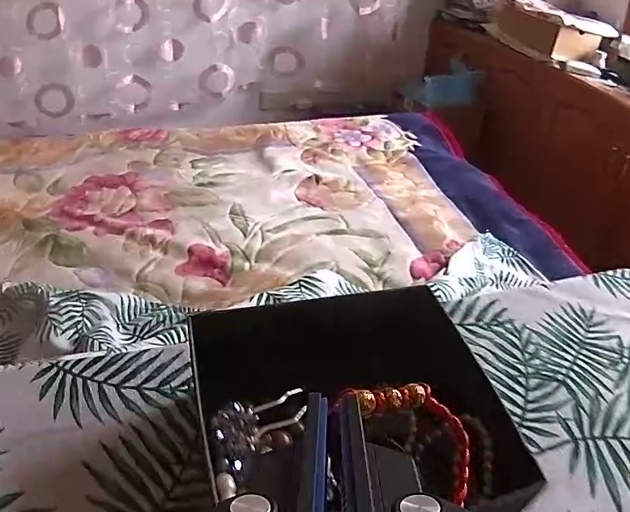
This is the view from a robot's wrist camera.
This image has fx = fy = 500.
- ok so point (449, 352) and point (439, 510), which one is further away from the camera in this shot
- Point (449, 352)
- Point (99, 326) or point (281, 421): which one is farther away from the camera?
- Point (99, 326)
- Estimate the distance between the camera and point (602, 90). Roughly is fine. Spell it out.
- One hundred twenty-eight centimetres
